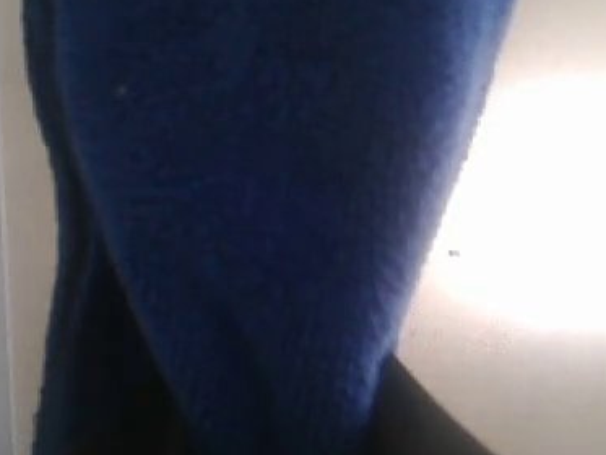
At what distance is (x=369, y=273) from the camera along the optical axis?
0.307 feet

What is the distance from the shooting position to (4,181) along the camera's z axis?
0.488 ft

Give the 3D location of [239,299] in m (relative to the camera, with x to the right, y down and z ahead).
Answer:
(-0.007, 0.008, 0.093)

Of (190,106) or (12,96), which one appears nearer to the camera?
(190,106)

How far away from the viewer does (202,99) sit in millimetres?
91

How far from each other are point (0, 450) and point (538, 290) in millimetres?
273

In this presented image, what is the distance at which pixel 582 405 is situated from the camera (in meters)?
0.413

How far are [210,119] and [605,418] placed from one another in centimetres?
40.8

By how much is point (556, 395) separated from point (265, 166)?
1.079ft

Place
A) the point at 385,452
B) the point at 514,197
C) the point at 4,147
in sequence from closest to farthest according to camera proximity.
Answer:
the point at 385,452 < the point at 4,147 < the point at 514,197

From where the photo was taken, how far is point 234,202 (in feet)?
0.300

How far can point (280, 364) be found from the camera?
0.308ft

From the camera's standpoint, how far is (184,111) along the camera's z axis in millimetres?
91

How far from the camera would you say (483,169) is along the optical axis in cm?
32.2

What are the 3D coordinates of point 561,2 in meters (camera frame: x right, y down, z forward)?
(0.125, -0.109, 0.394)

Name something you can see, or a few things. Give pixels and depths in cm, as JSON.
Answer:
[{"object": "cloth", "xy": [264, 104], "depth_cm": 9.1}]

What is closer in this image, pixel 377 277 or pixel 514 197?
pixel 377 277
